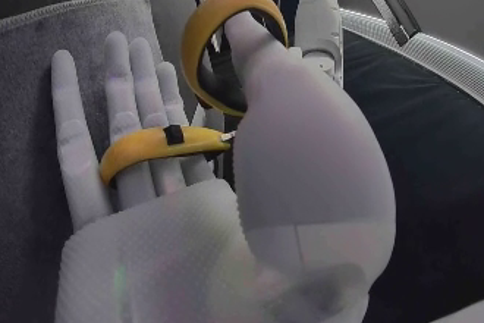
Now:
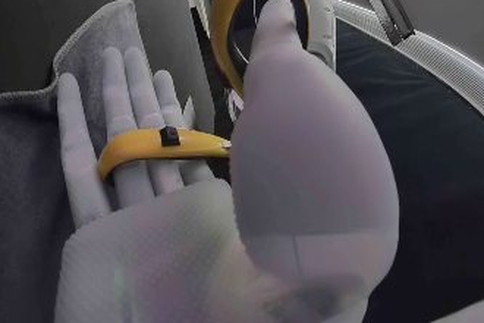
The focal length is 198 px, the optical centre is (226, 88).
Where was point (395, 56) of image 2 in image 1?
[402, 61]
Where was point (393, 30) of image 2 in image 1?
[399, 30]
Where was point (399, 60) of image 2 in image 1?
[406, 65]
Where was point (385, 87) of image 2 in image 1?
[393, 92]
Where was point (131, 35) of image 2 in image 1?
[147, 28]
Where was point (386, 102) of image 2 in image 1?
[395, 107]
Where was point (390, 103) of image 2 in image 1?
[399, 108]
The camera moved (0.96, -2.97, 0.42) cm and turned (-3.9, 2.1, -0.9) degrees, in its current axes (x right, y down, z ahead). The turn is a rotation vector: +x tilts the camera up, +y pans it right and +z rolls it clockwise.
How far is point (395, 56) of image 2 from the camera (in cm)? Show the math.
In image 1: (402, 61)
Lens distortion: too large to triangulate
Estimated depth ~ 148.6 cm
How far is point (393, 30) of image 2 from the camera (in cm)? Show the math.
In image 1: (399, 30)
Lens distortion: too large to triangulate
Estimated depth ~ 57.9 cm
